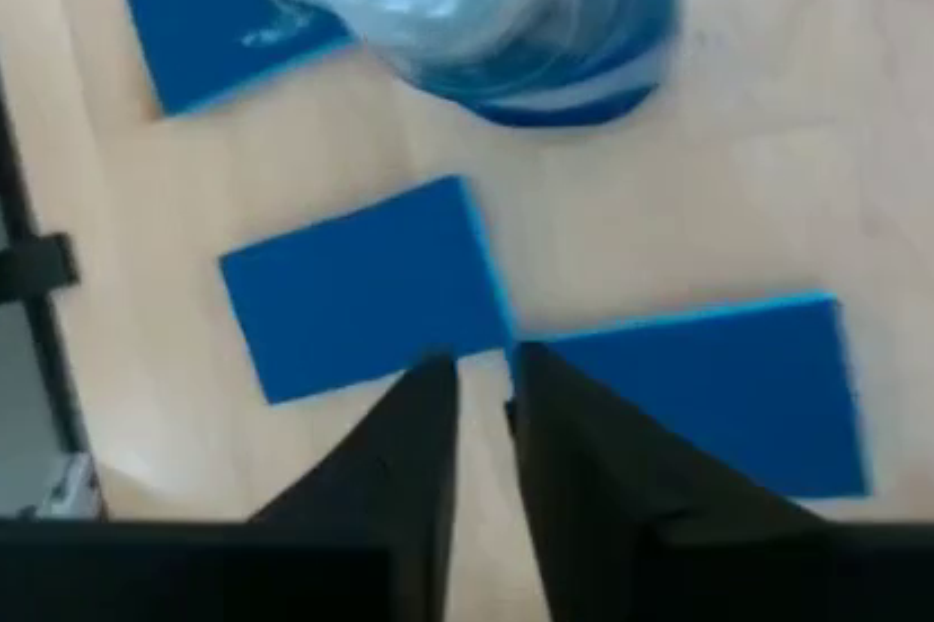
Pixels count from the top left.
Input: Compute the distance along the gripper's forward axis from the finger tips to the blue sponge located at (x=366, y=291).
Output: 14.9 centimetres
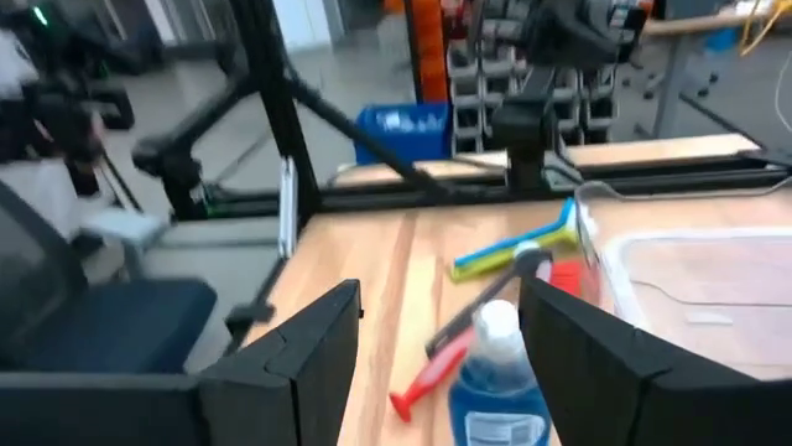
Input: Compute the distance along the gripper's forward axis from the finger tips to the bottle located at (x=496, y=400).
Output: 10.4 centimetres
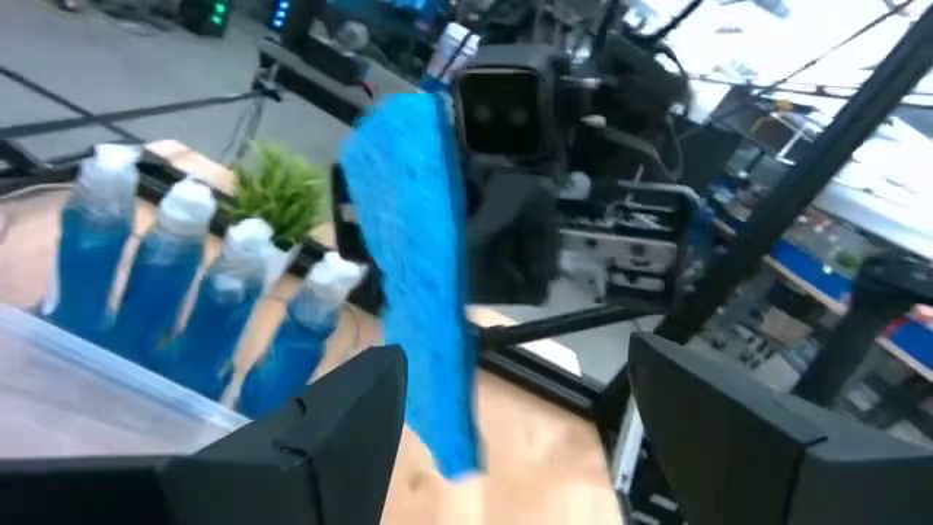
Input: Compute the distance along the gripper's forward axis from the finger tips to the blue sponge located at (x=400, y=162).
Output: 3.9 centimetres
